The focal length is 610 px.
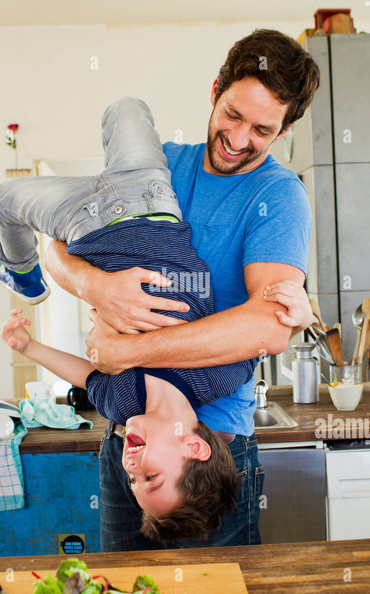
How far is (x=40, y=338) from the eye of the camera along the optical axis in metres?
5.10

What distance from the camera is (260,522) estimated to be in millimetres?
2143

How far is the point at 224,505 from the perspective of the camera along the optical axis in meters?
1.26

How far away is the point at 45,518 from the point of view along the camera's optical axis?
217cm

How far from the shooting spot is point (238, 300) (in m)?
1.36

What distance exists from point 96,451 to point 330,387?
976 millimetres

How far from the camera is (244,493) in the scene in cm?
139

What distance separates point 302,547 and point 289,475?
3.61 ft

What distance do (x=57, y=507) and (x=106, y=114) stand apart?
4.68 ft

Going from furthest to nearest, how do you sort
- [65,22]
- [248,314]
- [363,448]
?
1. [65,22]
2. [363,448]
3. [248,314]

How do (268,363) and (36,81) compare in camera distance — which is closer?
(268,363)

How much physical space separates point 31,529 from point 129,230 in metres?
1.40

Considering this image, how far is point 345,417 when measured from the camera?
91.9 inches

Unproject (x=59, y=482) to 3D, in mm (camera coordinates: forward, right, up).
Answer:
(2159, -448, -665)

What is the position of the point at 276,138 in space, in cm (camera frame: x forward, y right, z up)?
(131, 20, 34)

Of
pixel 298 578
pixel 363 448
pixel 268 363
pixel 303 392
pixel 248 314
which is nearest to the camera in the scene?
pixel 298 578

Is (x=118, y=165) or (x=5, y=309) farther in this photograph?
(x=5, y=309)

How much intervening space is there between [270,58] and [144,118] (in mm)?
313

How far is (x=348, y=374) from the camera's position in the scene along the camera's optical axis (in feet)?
8.38

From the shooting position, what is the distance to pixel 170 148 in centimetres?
150

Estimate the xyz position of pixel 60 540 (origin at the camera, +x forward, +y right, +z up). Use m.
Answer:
(2.17, -0.45, -0.88)

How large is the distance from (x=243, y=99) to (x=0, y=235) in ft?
2.11

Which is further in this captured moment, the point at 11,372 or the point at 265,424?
the point at 11,372
